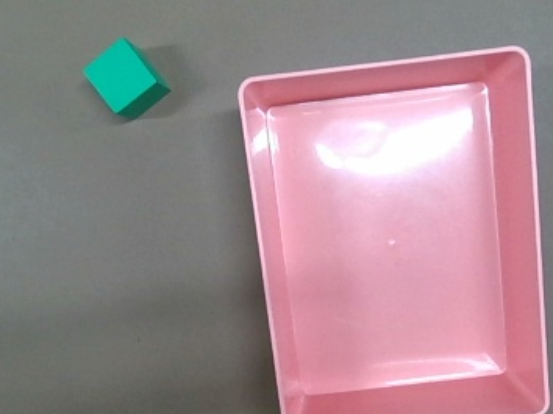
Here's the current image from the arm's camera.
the pink tray at x=391, y=169 depth from viewpoint:
23.8 in.
true width of the green cube at x=121, y=74:
2.1 in.
